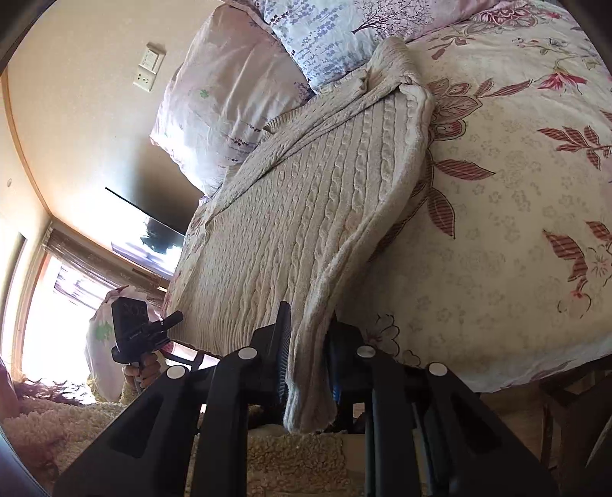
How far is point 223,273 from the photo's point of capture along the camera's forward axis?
297 millimetres

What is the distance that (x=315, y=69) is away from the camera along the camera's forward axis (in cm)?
33.9

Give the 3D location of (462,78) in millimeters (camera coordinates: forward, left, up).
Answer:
(132, -139, 151)

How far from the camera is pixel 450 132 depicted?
127 mm

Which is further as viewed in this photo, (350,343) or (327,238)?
(327,238)

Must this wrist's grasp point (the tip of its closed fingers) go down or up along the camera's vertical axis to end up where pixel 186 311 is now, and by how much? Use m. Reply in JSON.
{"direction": "down", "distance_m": 0.077}

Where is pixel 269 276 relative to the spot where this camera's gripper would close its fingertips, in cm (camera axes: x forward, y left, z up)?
(7.4, 3.3, 1.2)

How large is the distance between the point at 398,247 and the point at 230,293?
0.191 meters

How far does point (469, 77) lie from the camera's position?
0.127m

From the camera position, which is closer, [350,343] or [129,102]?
[350,343]

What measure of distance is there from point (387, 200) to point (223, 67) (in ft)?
1.623

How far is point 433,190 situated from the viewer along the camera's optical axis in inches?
4.86

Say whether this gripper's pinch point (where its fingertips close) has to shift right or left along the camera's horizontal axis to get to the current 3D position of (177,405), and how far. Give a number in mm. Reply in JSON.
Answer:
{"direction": "left", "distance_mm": 40}

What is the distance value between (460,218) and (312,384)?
4.35 inches

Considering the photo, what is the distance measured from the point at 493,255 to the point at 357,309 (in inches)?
3.14

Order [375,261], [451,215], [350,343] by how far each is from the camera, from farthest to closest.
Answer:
1. [375,261]
2. [451,215]
3. [350,343]

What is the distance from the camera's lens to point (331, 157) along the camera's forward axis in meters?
0.221

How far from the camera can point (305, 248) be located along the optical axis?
17.9 cm

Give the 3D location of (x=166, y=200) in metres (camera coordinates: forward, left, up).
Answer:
(1.091, 0.746, 0.257)

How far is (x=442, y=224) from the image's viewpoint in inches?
4.39

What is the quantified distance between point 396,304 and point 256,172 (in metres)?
0.320

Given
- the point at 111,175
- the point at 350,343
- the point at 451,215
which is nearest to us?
the point at 350,343

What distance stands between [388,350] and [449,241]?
2.49 inches

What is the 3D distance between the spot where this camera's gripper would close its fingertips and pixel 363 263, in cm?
4.3

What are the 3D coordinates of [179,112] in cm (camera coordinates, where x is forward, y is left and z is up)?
(46.7, 32.2, 34.8)

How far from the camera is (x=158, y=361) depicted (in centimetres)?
34.5

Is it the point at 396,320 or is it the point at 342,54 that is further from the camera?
the point at 342,54
